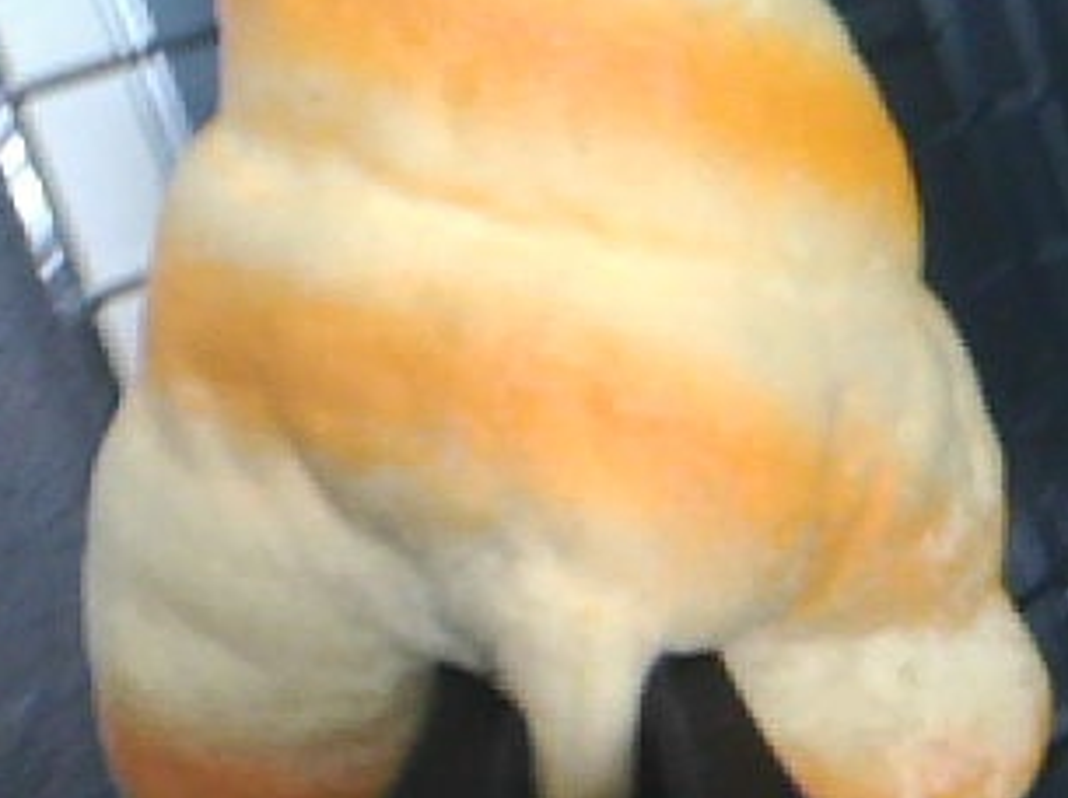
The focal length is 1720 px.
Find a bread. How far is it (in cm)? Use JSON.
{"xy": [558, 372], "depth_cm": 11.3}
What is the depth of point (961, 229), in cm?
34.0
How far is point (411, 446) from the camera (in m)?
0.114
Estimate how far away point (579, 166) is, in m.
0.118
